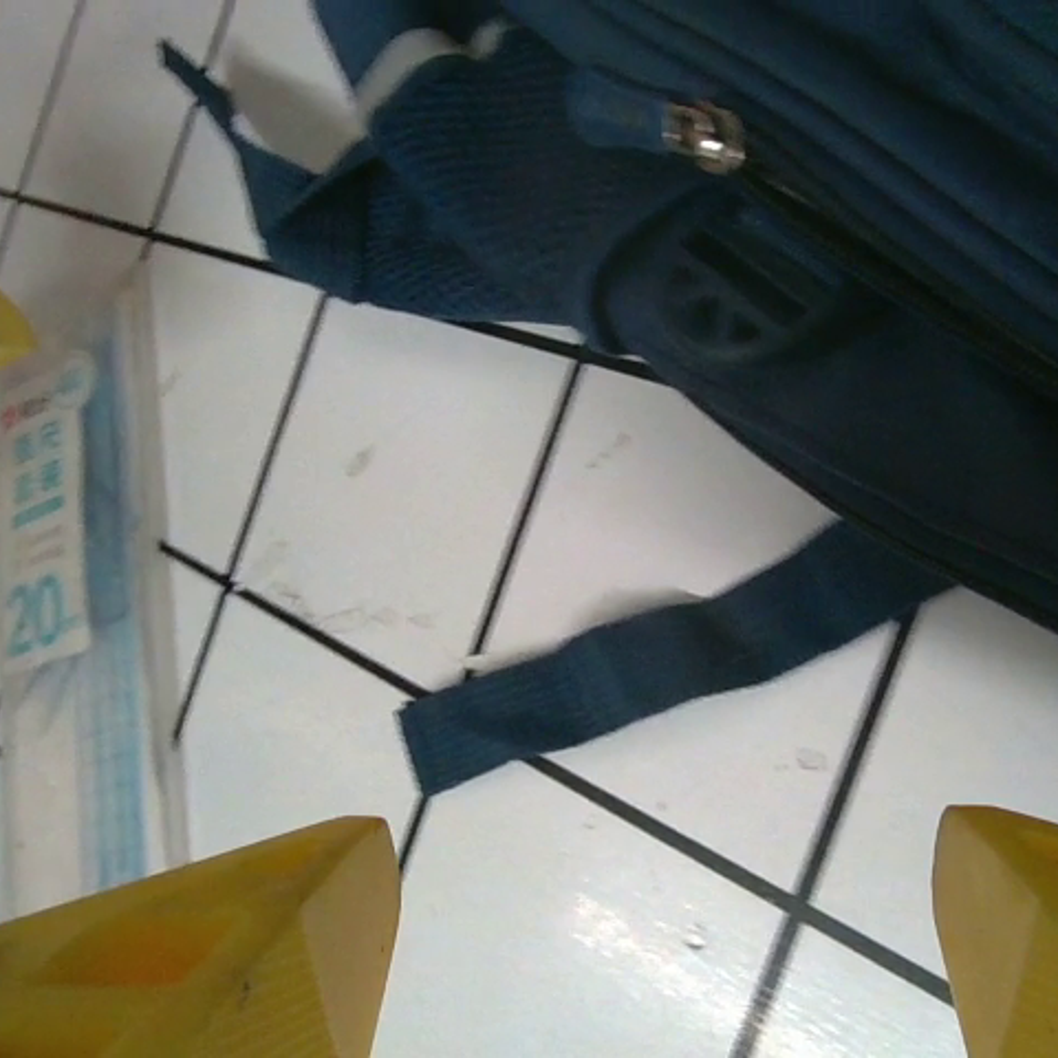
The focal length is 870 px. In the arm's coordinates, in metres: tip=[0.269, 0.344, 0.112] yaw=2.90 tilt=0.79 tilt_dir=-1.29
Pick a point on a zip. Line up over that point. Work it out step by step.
Zip: at (704, 137)
Where the gripper would land: (873, 787)
Gap right in the image ≈ -0.005 m
Gap up in the image ≈ 0.110 m
Image right, in the arm's axes = (cos(yaw), sin(yaw)) = (cos(2.90), sin(2.90)) = (-0.971, 0.239)
Image up, in the arm's axes = (-sin(yaw), cos(yaw)) = (-0.239, -0.971)
Move = gap right × image right + gap up × image up = -0.005 × (-0.971, 0.239) + 0.110 × (-0.239, -0.971) = (-0.021, -0.108) m
New position = tip + move = (0.269, 0.344) + (-0.021, -0.108) = (0.248, 0.236) m
Distance to move = √((-0.021)² + (-0.108)²) = 0.110 m
Lined up to begin with (within 0.02 m)? 0.110 ≥ 0.02, so no
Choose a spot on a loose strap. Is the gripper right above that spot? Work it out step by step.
Loose strap: at (642, 662)
Where the gripper would land: (873, 787)
Gap right in the image ≈ -0.049 m
Gap up in the image ≈ 0.028 m
Image right, in the arm's axes = (cos(yaw), sin(yaw)) = (cos(2.90), sin(2.90)) = (-0.971, 0.239)
Image up, in the arm's axes = (-sin(yaw), cos(yaw)) = (-0.239, -0.971)
Move = gap right × image right + gap up × image up = -0.049 × (-0.971, 0.239) + 0.028 × (-0.239, -0.971) = (0.041, -0.039) m
New position = tip + move = (0.269, 0.344) + (0.041, -0.039) = (0.310, 0.305) m
Distance to move = √(0.041² + (-0.039)²) = 0.057 m
Lined up (within 0.02 m)? 0.057 ≥ 0.02, so no
